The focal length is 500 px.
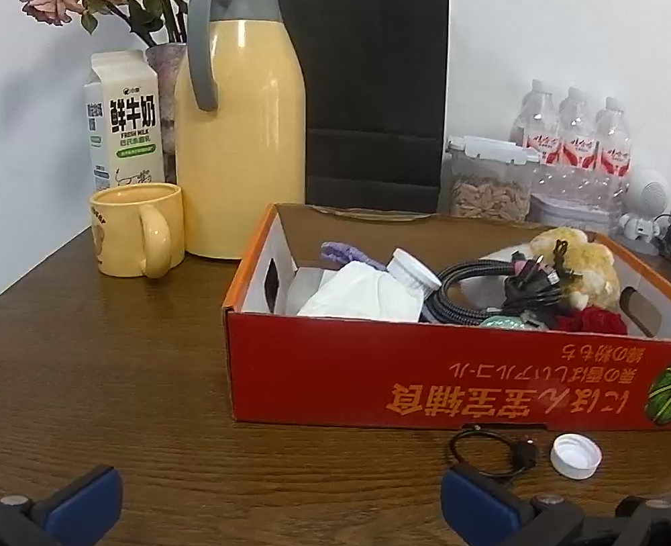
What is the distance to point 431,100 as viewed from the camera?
586 mm

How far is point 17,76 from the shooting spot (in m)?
0.67

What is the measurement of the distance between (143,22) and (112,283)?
0.34 m

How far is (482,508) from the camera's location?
4.21 inches

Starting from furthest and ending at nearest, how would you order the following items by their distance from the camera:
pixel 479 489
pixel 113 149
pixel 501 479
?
pixel 113 149
pixel 501 479
pixel 479 489

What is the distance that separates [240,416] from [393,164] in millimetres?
429

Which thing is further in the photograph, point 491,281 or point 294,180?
point 294,180

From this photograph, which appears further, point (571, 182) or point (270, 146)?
point (571, 182)

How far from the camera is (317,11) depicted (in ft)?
1.85

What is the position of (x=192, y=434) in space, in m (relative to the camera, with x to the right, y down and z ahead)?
(-0.079, 0.089, 0.260)

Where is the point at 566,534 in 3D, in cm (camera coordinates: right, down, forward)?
(4.3, 4.5, 7.5)

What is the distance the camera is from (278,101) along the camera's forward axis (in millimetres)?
478

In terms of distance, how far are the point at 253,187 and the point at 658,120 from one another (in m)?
0.67

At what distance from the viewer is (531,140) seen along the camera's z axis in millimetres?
666

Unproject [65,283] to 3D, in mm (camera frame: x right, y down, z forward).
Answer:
(-268, 3, 450)

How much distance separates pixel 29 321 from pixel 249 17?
35.5cm

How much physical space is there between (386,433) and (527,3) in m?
0.67

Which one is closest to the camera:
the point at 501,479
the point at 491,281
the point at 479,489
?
the point at 479,489

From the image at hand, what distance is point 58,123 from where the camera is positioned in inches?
27.59

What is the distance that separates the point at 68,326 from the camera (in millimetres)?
372

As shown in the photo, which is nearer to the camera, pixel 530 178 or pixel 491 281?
pixel 491 281

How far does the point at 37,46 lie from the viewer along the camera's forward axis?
65.2cm

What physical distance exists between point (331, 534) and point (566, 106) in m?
0.70
